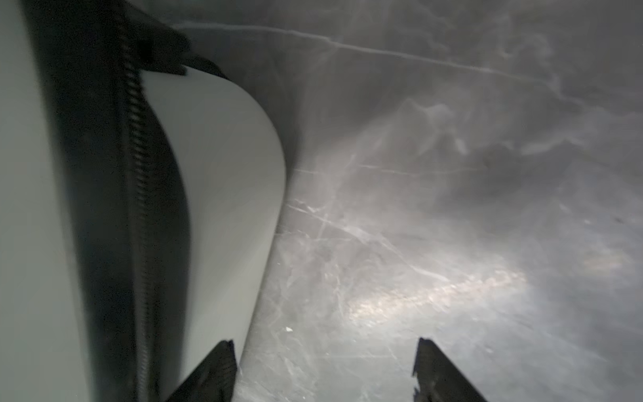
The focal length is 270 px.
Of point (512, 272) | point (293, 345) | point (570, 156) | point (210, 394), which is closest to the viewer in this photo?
point (210, 394)

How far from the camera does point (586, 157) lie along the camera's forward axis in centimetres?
10.6

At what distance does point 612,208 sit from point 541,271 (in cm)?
3.6

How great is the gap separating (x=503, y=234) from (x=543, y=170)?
0.031 metres

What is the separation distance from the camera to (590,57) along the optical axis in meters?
0.099

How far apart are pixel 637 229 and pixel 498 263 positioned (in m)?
0.050

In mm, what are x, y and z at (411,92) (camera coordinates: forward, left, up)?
(129, -44, 49)

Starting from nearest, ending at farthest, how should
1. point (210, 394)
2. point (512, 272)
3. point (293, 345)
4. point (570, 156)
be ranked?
point (210, 394), point (570, 156), point (512, 272), point (293, 345)

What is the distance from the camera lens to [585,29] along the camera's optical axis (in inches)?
3.84

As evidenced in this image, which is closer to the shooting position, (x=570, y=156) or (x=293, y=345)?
(x=570, y=156)

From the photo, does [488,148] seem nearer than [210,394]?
No

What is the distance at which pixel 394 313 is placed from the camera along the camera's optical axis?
0.164 meters

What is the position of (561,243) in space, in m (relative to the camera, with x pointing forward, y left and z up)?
(0.117, -0.106, -0.018)

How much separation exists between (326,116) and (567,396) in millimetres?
182

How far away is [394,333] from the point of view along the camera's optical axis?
167mm

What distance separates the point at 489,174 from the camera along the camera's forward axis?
123mm

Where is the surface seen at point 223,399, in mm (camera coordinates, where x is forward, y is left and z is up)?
(85, 31, -59)

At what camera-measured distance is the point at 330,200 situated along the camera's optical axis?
0.165 meters

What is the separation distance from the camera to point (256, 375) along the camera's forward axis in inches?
9.70

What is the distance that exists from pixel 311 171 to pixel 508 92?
10.4 centimetres

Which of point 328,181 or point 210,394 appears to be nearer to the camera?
point 210,394

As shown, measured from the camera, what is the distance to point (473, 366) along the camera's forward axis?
0.489 feet

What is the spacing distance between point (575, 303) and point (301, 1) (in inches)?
7.56
